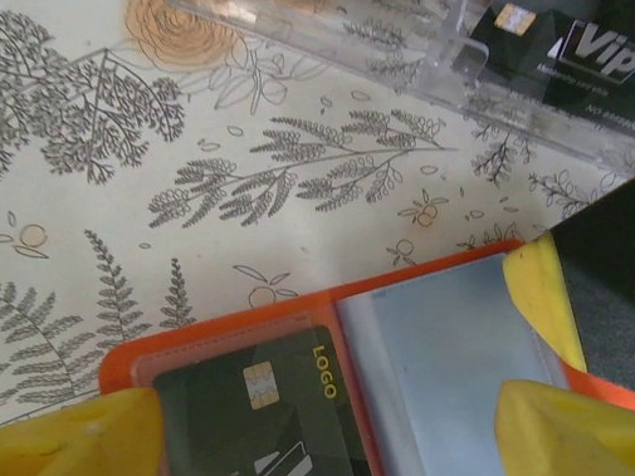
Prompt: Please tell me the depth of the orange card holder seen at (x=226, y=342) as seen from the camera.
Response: approx. 13.9 cm

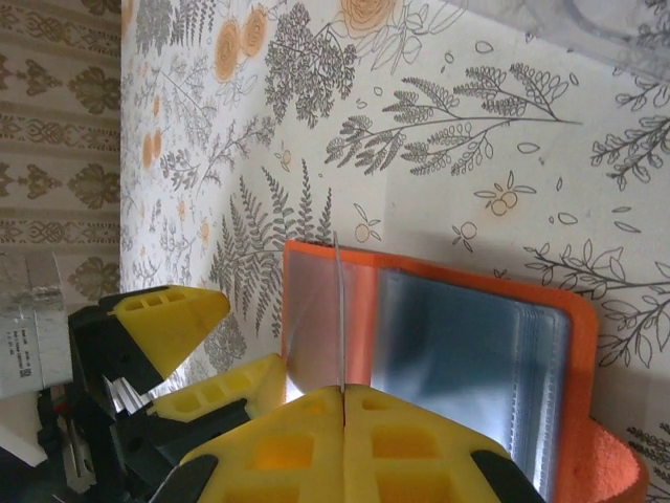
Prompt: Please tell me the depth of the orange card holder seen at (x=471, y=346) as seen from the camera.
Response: approx. 12.2 cm

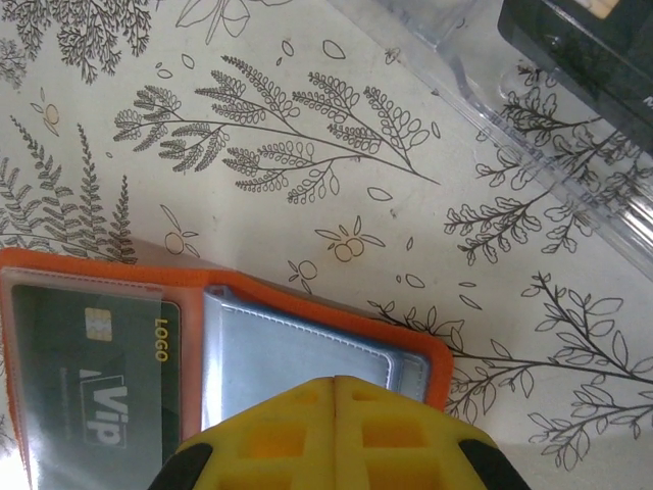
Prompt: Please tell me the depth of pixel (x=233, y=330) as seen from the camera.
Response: approx. 12.1 cm

